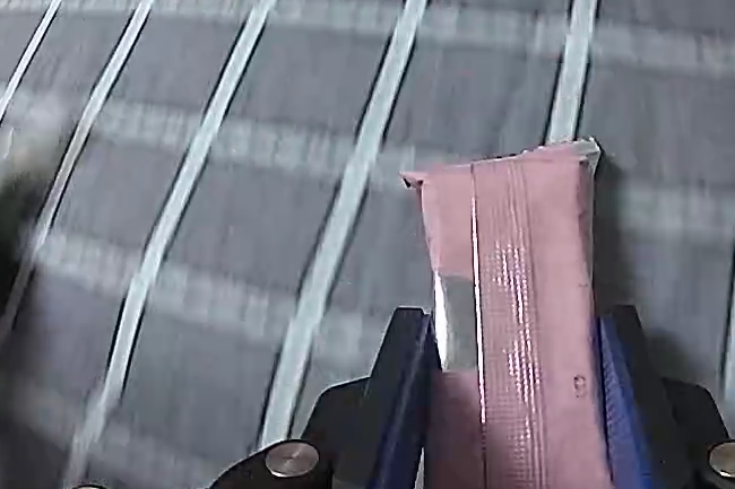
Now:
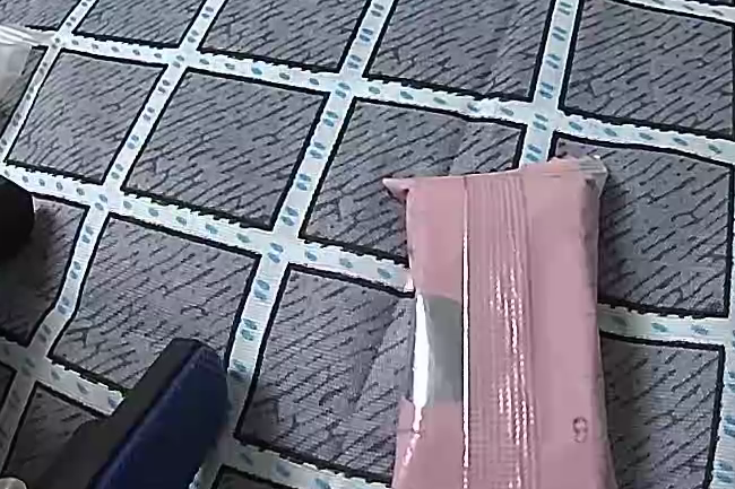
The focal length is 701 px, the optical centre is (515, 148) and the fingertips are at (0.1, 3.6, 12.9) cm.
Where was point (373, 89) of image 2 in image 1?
[390, 155]
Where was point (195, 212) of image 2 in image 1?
[229, 279]
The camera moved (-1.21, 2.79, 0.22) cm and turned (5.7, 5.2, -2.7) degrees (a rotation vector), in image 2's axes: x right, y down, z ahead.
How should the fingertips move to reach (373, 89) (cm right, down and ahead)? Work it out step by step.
Same point in image 1: (390, 155)
Lens distortion: small
With the camera's turn undone = (390, 155) rotated by (-5.7, -5.2, 2.7) degrees = (320, 218)
Shift in y = 218 - 89 = 129 px
Pixels from centre = 218 - 148 = 70 px
Depth = (focal length * move down - pixels from centre * move ahead) / shift = (701 * 2.79 - 70 * 0.22) / 129 = (1955.79 - 15.4) / 129 = 1940.39 / 129 = 15.0 cm
Right of the camera = (x - centre x) * depth / focal length = (373 - 515) * 15.0 / 701 = -3.0 cm
Down from the camera = (y - centre y) * depth / focal length = (89 - 148) * 15.0 / 701 = -1.3 cm
From the fingertips = (right, down, depth) - fingertips = (-3.0, -1.3, 15.0) - (0.1, 3.6, 12.9) = (-3.1, -4.9, 2.1) cm
Between the fingers? no
